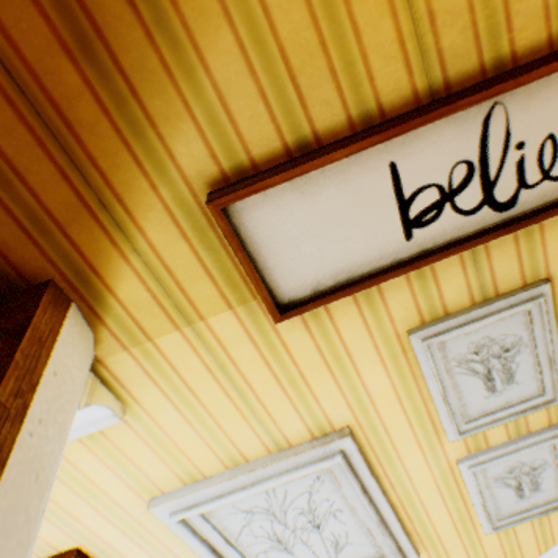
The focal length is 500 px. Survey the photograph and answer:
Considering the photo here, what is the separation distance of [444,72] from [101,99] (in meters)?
0.75

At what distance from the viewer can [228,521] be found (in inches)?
80.3

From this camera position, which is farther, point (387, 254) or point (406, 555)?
point (406, 555)

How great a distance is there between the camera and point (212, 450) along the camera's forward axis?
1.81 meters

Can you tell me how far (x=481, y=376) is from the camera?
66.7 inches

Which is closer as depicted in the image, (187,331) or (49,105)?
(49,105)

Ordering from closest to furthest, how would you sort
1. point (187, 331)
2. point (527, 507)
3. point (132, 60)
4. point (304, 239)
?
point (132, 60) → point (304, 239) → point (187, 331) → point (527, 507)

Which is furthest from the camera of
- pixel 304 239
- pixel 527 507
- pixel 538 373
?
pixel 527 507

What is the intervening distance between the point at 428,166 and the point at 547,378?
0.99 metres

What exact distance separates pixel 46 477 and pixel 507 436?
1576 millimetres

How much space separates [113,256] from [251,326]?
1.41ft

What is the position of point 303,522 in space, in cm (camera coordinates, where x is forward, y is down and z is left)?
(210, 93, -11)

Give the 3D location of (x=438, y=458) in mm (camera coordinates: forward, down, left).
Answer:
(1976, 666, -611)

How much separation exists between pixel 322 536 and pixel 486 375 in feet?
3.29

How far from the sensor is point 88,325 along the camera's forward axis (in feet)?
4.66

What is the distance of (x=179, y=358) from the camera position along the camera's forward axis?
1.53 metres

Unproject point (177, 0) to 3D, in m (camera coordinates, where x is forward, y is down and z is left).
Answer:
(0.93, -0.55, 0.20)

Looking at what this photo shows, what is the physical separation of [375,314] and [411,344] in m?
0.16

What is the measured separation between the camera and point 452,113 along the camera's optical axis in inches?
41.9

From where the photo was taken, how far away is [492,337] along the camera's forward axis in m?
1.59

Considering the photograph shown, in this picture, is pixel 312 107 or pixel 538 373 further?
pixel 538 373

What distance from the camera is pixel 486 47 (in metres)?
1.03

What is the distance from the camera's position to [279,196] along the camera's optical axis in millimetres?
1189
